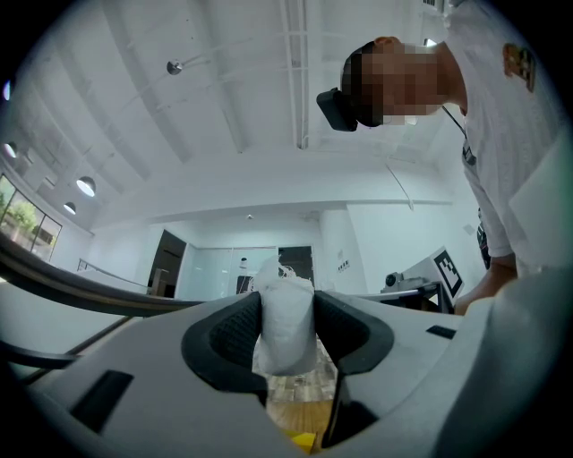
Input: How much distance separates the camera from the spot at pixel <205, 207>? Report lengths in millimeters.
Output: 2031 millimeters.
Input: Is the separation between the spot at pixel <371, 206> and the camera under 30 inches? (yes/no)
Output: No.
